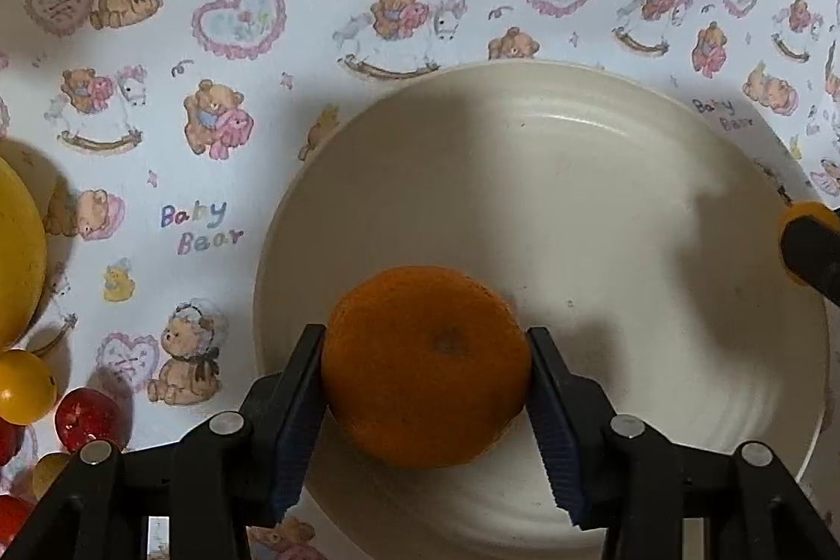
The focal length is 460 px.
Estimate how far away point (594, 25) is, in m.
0.194
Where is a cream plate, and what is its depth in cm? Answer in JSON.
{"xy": [626, 229], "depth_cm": 16.2}
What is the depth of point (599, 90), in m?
0.176
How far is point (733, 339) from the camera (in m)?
0.136
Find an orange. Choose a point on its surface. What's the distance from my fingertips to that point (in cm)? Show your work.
Where the fingertips would meet: at (420, 336), depth ≈ 13.1 cm
Orange: at (425, 364), depth ≈ 9.0 cm
Forward = object depth - fingertip depth = 9.0 - 13.1 = -4.1 cm
Right of the fingertips ≈ 0.1 cm
Down from the fingertips ≈ -0.5 cm
Total distance = sqrt(forward^2 + right^2 + down^2) = sqrt((-4.1)^2 + 0.1^2 + (-0.5)^2) = 4.1 cm
